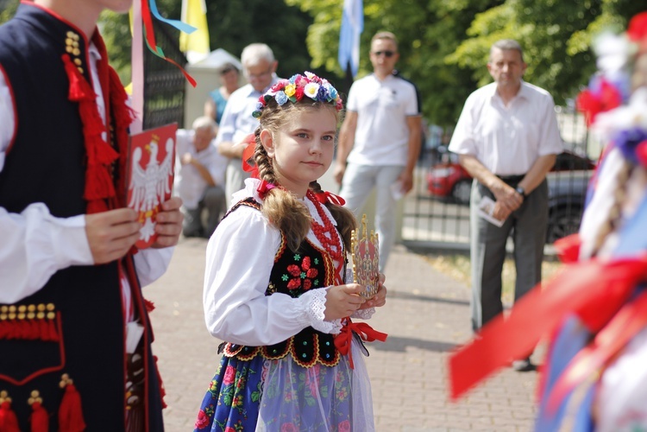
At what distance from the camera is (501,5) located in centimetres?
1527

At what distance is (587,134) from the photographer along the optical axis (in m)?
12.4

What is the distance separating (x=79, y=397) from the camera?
2188mm

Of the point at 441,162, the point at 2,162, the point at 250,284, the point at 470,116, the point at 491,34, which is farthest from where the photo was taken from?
the point at 441,162

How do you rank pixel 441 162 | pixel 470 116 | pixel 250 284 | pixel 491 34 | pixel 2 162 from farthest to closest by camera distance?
pixel 441 162 → pixel 491 34 → pixel 470 116 → pixel 250 284 → pixel 2 162

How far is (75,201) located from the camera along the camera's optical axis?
84.6 inches

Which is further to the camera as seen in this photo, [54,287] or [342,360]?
[342,360]

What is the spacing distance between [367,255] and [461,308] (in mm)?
5285

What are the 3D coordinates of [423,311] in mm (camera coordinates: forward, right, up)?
(7910, 874, -836)

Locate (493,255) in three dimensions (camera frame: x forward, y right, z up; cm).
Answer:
(630, 118, -27)

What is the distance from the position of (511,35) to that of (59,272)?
1217cm

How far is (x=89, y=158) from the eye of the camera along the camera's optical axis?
2.16m

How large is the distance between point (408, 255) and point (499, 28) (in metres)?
5.11

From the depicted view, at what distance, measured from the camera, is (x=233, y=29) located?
31016 mm

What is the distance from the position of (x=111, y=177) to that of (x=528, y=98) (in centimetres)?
438

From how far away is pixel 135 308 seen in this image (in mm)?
2381

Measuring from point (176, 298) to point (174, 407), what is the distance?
117 inches

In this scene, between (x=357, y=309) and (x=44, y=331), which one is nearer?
(x=44, y=331)

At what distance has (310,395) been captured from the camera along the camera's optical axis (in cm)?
305

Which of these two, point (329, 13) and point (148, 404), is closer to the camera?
point (148, 404)

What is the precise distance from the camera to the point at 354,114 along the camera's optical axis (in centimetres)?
808

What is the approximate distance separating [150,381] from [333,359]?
34.5 inches

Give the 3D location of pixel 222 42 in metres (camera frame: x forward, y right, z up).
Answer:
(31.02, -3.46, 5.95)
